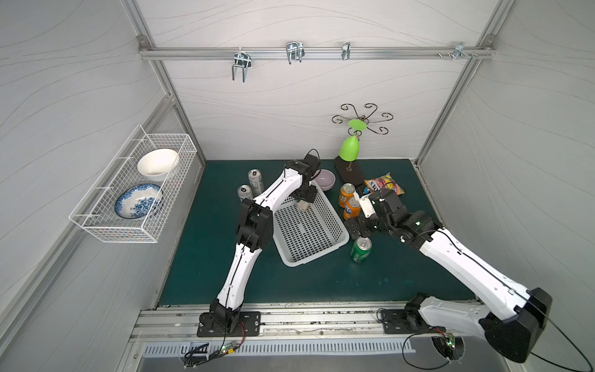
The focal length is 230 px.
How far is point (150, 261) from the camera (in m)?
0.831
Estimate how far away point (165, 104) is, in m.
0.894
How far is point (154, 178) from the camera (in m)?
0.681
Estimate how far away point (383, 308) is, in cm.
77.8
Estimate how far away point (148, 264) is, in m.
0.817
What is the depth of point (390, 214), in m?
0.565
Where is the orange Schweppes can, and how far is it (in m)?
(351, 210), 0.938 m
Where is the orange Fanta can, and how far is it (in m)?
(347, 190), 0.990 m
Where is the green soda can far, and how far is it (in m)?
(361, 248), 0.812 m
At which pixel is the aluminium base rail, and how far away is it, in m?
(330, 321), 0.768 m
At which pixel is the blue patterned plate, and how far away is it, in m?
(135, 202), 0.659 m
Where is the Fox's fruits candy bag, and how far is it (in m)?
(384, 182), 1.114 m
